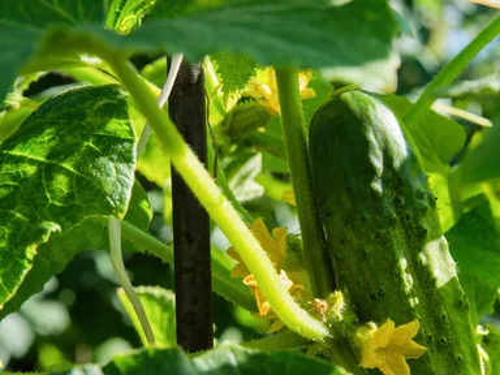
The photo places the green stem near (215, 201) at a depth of 18.9 inches.
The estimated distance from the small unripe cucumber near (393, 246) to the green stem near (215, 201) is 3.9 inches.
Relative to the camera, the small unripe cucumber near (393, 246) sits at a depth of 22.0 inches.
